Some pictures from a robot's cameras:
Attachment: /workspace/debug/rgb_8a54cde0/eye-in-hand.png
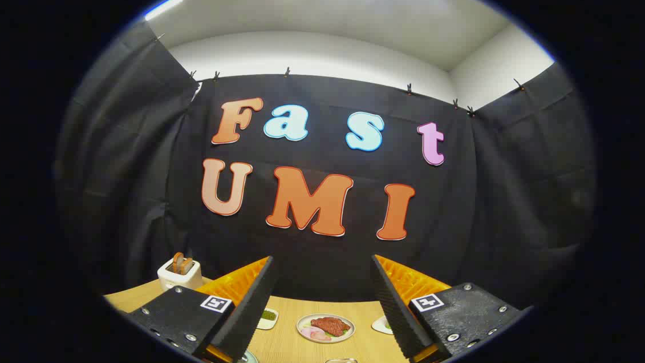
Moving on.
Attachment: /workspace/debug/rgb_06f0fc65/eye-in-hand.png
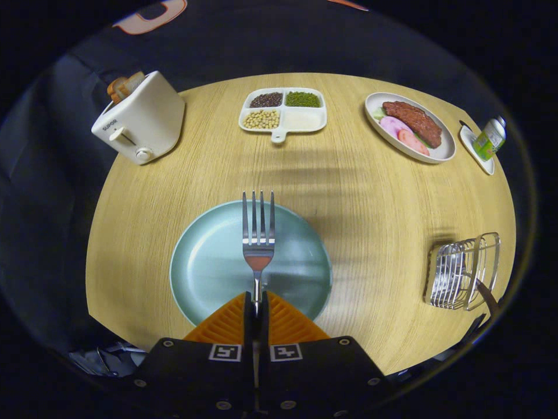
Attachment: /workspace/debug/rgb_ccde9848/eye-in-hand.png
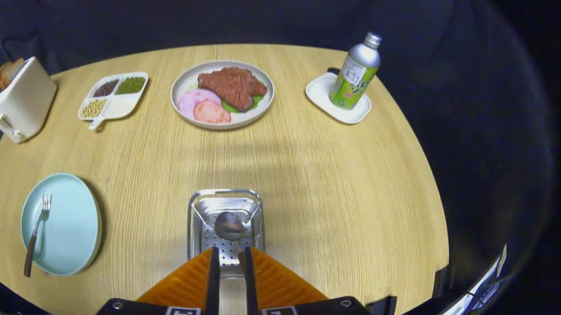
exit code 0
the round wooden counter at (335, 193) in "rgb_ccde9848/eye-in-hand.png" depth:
341 millimetres
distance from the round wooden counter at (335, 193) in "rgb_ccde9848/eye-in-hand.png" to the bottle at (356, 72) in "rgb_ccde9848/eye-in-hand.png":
240 millimetres
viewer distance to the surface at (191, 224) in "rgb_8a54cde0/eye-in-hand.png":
848 millimetres
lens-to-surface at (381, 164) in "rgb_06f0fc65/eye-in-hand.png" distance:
264 millimetres
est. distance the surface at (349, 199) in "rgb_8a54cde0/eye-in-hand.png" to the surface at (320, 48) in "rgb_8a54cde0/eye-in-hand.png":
1455 millimetres
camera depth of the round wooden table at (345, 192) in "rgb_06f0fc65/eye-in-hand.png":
256 millimetres
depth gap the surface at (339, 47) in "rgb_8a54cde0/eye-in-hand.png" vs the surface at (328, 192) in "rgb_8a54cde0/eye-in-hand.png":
404 millimetres
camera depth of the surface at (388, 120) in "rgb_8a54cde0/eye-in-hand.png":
896 millimetres
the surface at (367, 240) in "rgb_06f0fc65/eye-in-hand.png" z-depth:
227 millimetres
